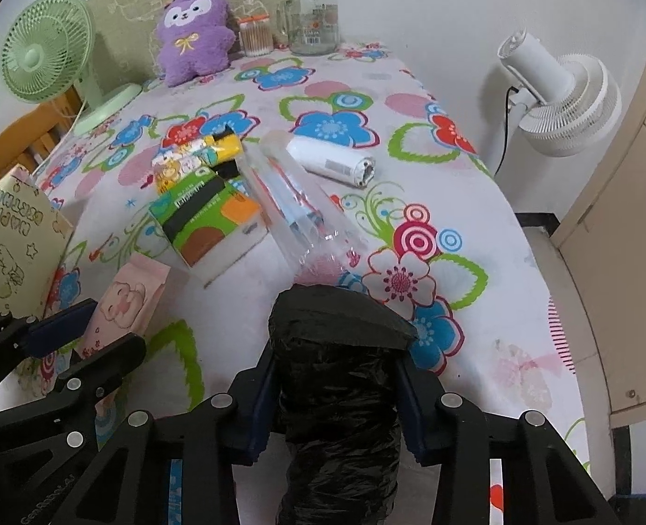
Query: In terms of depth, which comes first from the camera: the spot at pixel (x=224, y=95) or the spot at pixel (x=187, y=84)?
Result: Should be the spot at pixel (x=224, y=95).
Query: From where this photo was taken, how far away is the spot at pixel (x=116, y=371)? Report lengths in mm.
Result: 97 mm or so.
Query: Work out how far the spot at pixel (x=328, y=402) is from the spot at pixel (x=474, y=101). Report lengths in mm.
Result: Estimated: 768 mm.
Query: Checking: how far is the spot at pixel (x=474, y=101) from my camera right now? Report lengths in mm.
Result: Looks like 575 mm.
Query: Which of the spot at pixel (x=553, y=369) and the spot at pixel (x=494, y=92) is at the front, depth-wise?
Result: I'd say the spot at pixel (x=553, y=369).
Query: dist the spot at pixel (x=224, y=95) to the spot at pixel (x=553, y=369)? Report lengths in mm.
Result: It's about 427 mm.
